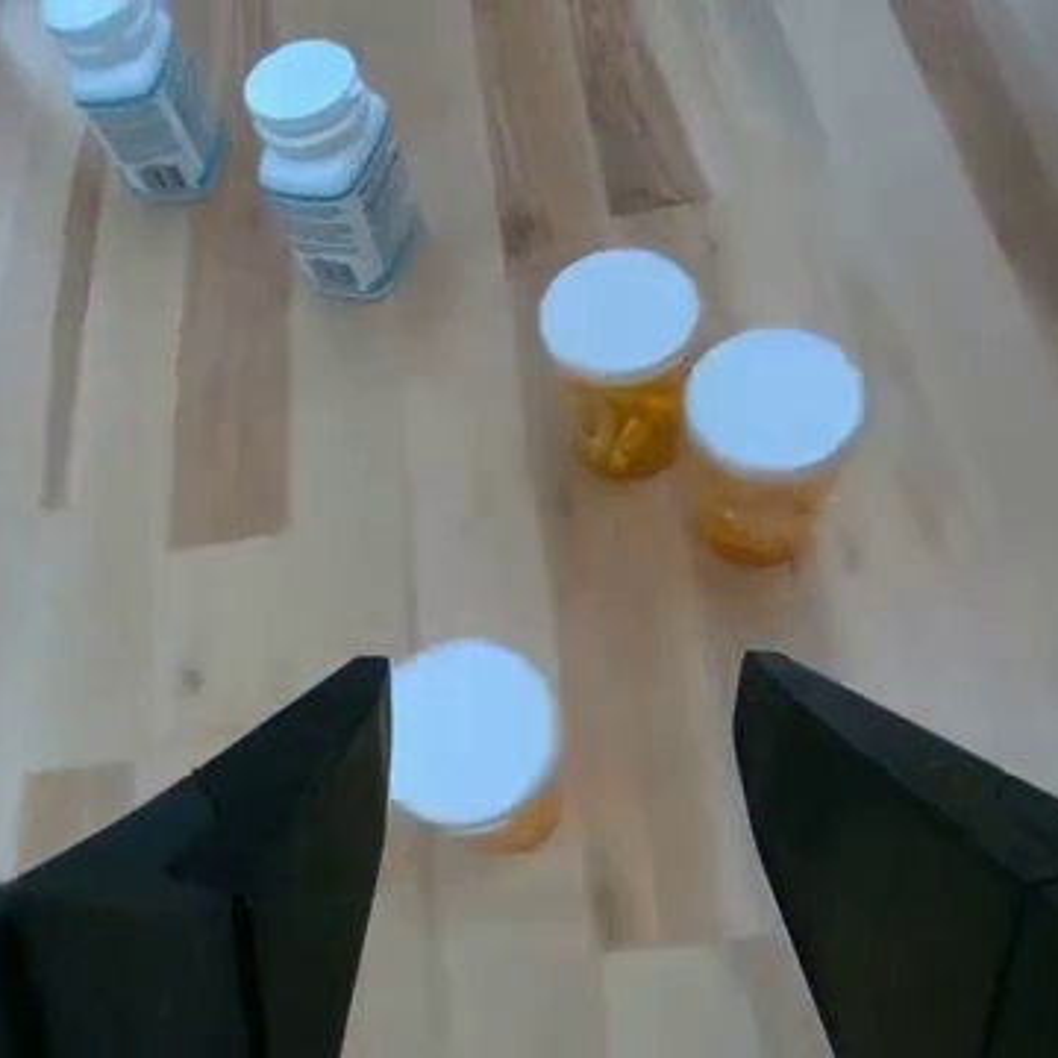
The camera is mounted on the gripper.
[request] If the arm picks up the white cap at (618, 318) and sets it down on the white bottle at (330, 174), is its sideways motion in the image leftward?
[reply] yes
[request] If a line-scan sensor read this frame column by column starting from the right edge, which would it capture first, the white bottle at (330, 174) or the white cap at (618, 318)?
[reply] the white cap
